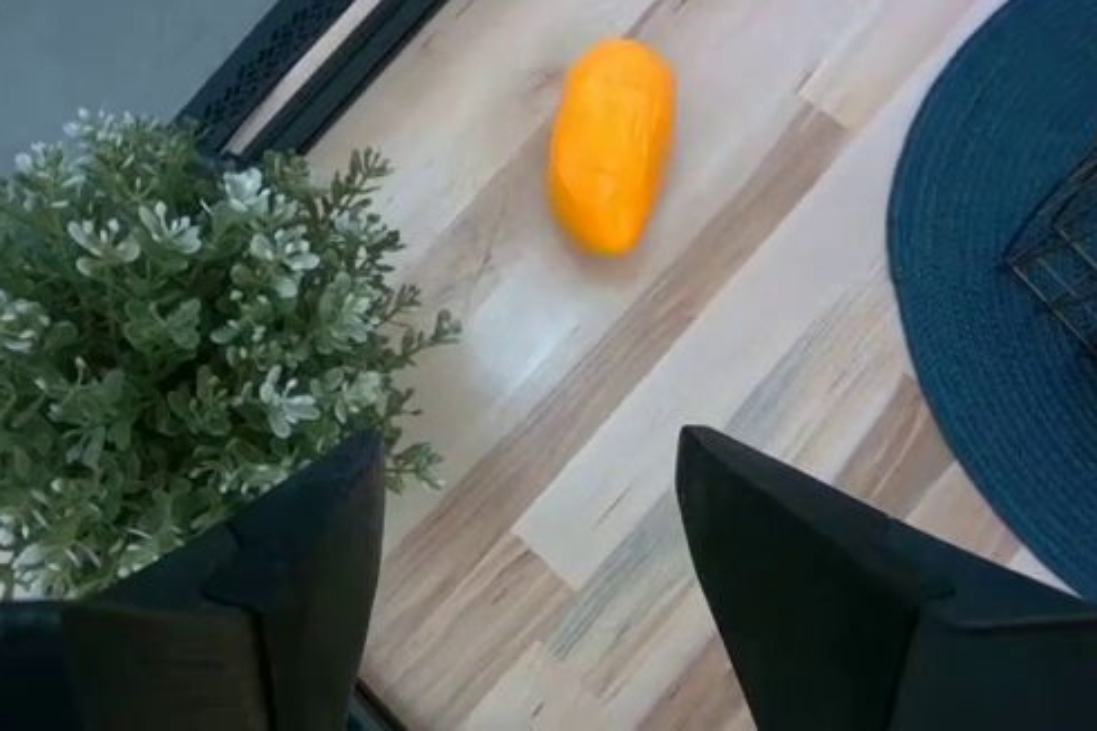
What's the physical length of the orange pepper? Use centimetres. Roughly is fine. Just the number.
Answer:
11
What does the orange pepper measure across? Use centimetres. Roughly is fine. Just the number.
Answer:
6
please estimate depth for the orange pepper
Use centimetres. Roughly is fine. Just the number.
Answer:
34
